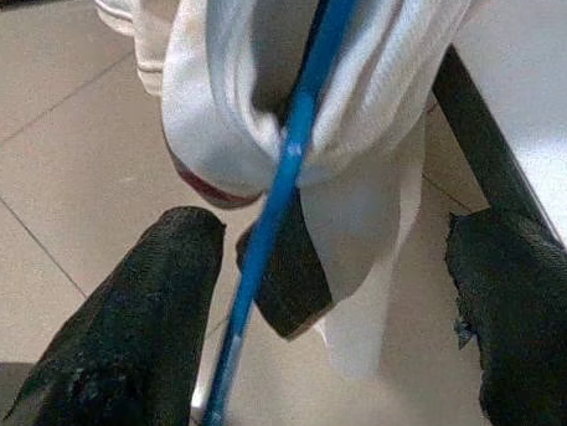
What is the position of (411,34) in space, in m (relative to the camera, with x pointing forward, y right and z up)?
(0.077, 0.020, 0.028)

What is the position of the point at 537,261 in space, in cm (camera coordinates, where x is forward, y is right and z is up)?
(7.5, 3.8, -0.7)

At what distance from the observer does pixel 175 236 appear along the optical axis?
0.09 metres

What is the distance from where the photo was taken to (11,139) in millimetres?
968

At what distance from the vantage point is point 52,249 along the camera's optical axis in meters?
0.87

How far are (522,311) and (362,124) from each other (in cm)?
3.8

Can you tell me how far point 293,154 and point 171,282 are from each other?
0.03 m

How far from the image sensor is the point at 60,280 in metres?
0.84

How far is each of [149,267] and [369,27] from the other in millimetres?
50

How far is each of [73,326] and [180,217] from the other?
0.098 ft

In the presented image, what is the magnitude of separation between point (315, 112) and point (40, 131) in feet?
3.34

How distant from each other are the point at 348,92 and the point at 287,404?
728 mm

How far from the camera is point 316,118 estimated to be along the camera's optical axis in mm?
83

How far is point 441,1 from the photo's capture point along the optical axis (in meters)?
0.08

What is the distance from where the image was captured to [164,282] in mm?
74

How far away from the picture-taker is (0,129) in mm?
977

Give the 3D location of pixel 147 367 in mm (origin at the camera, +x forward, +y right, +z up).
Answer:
(64, -17, -19)

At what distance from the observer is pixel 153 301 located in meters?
0.07
